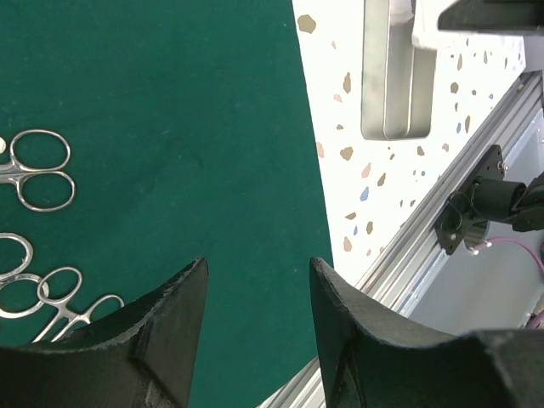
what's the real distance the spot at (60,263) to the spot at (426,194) That's roughly 42.6 centimetres.
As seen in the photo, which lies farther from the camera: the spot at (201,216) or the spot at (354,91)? The spot at (354,91), I'd say.
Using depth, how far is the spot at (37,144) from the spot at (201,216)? About 11.5 centimetres apart.
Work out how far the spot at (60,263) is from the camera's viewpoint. Depth: 20.9 centimetres.
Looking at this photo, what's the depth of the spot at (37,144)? Maybe 19.1 centimetres.
